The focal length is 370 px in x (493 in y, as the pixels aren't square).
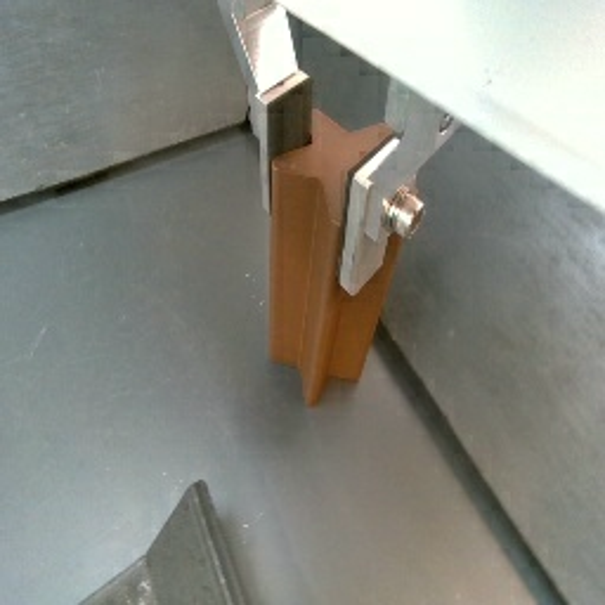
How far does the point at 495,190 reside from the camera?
0.19 meters

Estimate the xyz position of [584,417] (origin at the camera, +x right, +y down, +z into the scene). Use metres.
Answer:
(0.127, 0.037, 0.161)

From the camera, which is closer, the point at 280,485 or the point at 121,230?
the point at 280,485

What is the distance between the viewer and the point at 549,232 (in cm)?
17.7

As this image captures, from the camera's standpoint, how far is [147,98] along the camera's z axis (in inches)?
10.92

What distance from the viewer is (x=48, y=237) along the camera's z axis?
246 mm

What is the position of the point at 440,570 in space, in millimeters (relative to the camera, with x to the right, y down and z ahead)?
(67, 91, 168)

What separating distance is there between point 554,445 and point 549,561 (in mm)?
37

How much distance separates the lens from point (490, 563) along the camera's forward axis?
0.17 metres

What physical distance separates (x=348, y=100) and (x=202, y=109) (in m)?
0.12

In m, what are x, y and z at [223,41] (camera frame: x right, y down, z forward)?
(-0.058, -0.159, 0.295)

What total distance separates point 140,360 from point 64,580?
0.273ft

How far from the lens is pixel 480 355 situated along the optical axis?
0.611ft

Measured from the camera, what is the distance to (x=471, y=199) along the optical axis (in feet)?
0.65

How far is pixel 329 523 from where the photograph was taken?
0.17 m

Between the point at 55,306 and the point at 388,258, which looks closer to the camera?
the point at 388,258

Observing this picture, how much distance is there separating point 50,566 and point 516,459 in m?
0.21

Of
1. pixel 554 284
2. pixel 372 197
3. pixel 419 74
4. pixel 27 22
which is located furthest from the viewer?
pixel 27 22

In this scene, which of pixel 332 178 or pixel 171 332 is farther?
pixel 171 332

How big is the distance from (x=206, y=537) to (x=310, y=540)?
0.184 feet

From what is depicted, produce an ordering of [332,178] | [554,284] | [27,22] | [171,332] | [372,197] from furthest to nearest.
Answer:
[27,22], [171,332], [554,284], [332,178], [372,197]

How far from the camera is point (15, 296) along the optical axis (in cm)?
22.1

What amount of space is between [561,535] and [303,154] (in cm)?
16.4
